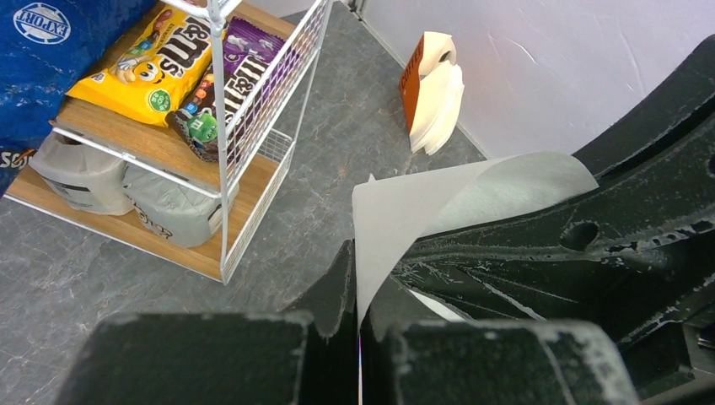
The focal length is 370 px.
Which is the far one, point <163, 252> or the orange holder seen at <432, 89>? orange holder seen at <432, 89>
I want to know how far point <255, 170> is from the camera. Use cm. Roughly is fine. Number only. 54
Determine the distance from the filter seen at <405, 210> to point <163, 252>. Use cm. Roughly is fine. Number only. 44
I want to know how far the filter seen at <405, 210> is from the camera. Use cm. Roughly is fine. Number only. 11
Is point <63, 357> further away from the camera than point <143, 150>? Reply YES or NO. YES
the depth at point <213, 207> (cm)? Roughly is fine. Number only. 40
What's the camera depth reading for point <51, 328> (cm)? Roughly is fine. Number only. 40
